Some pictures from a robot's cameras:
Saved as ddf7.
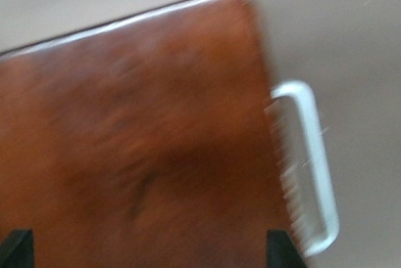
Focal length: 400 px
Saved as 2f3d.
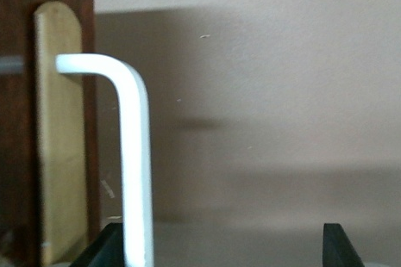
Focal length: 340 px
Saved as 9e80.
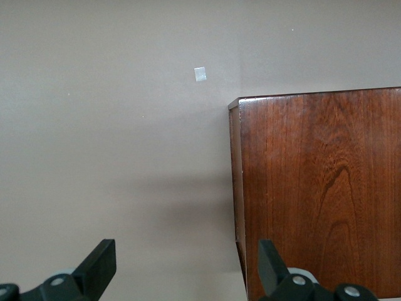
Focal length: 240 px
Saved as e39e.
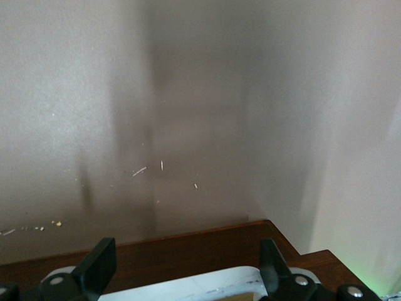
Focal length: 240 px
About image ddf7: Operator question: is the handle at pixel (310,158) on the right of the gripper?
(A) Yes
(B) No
(A)
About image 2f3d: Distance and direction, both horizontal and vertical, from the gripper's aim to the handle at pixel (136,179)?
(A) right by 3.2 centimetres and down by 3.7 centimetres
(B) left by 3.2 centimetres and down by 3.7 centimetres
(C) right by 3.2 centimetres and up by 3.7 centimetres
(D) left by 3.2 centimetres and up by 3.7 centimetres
(D)
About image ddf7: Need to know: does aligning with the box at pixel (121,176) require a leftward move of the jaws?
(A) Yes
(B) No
(A)
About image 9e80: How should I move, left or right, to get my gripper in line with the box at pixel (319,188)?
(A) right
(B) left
(A)
